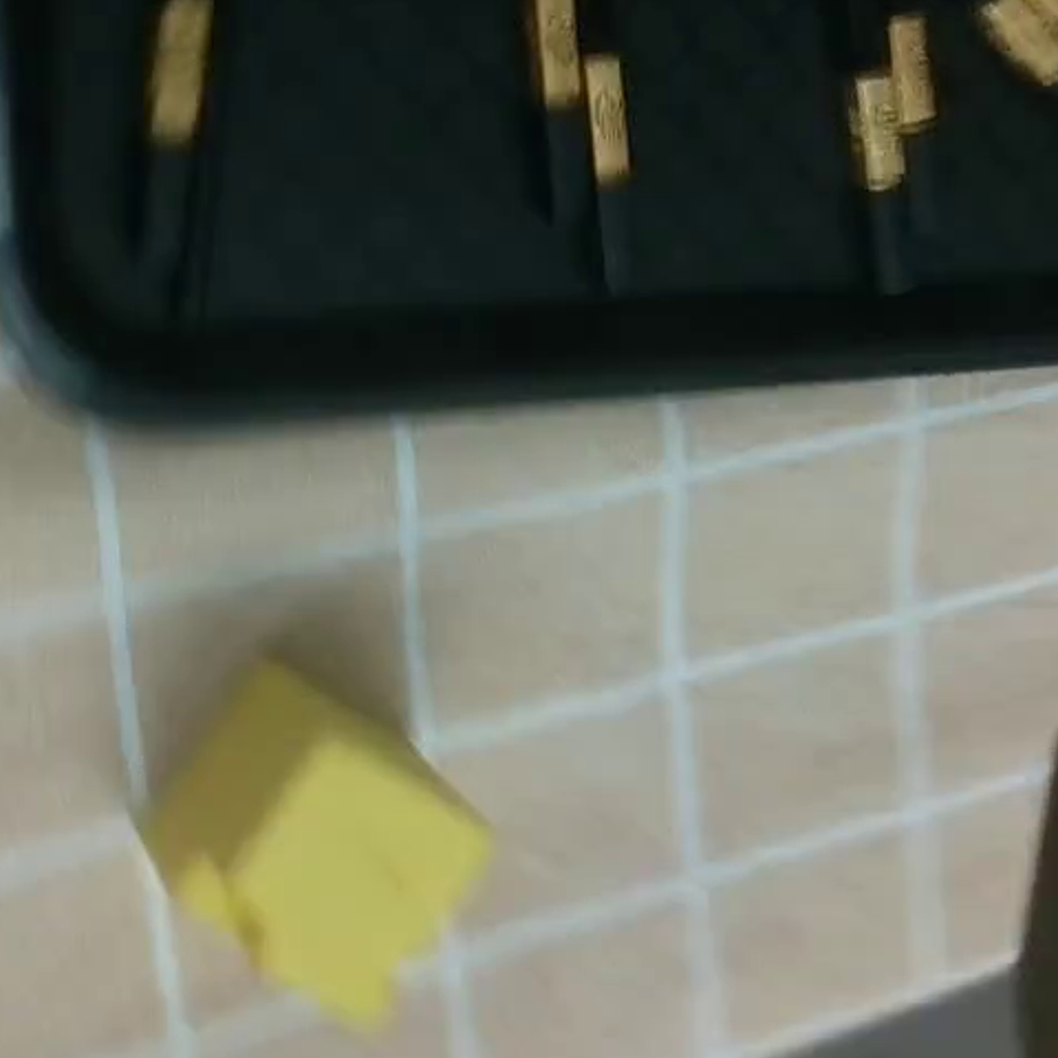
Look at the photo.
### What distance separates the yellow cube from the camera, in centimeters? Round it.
29 cm

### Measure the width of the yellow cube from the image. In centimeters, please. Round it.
5 cm

